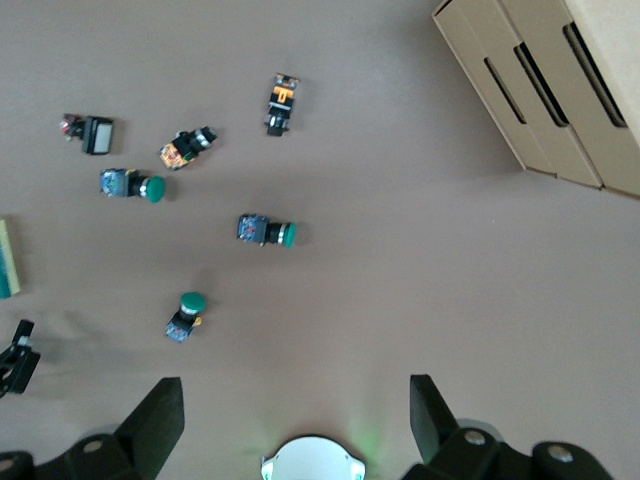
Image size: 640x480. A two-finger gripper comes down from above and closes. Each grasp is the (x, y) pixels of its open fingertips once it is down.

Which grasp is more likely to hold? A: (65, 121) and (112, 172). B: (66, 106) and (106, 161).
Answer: B

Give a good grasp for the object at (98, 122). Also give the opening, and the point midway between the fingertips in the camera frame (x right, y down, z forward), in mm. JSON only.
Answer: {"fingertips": [[87, 158], [97, 104]], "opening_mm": 77, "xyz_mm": [-318, -152, 531]}

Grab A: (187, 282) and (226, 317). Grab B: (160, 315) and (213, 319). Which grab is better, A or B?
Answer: B

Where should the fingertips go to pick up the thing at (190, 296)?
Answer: [[168, 299], [207, 334]]

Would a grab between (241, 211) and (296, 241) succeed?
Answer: Yes

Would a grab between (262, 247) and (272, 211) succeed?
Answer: Yes

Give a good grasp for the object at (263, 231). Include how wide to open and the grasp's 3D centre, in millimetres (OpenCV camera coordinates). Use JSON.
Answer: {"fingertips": [[264, 248], [271, 209]], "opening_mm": 61, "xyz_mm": [-80, -17, 568]}

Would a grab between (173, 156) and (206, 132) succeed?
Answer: No

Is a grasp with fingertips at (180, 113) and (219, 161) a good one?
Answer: Yes

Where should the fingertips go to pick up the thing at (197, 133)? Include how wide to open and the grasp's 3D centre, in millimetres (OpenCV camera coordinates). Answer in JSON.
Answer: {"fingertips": [[175, 127], [203, 162]], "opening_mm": 59, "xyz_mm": [-183, -134, 534]}

